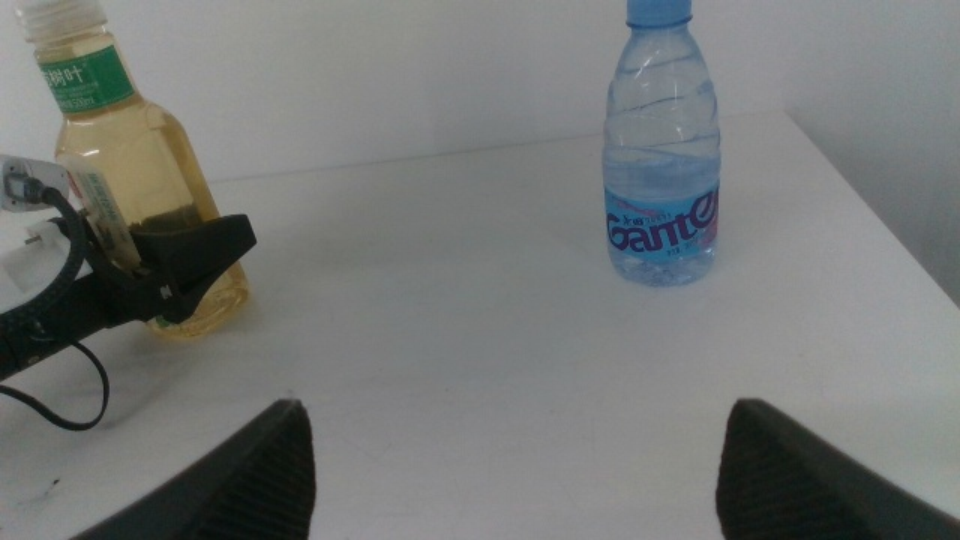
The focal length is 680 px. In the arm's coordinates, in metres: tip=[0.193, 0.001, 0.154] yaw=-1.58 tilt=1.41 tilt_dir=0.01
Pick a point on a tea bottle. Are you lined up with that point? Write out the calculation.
Tea bottle: at (128, 180)
Going straight down, the gripper lands: below the image
Offset right in the image ≈ -0.204 m
Offset up in the image ≈ 0.261 m
Image right, in the arm's axes = (cos(yaw), sin(yaw)) = (cos(-1.58), sin(-1.58)) = (-0.009, -1.000)
Image up, in the arm's axes = (-sin(yaw), cos(yaw)) = (1.000, -0.009)
Move = offset right × image right + offset up × image up = -0.204 × (-0.009, -1.000) + 0.261 × (1.000, -0.009) = (0.263, 0.202) m
Target = tip + move = (0.193, 0.001) + (0.263, 0.202) = (0.456, 0.203) m
Length of the move = √(0.263² + 0.202²) = 0.332 m
Lined up (within 0.02 m)? 0.332 ≥ 0.02, so no
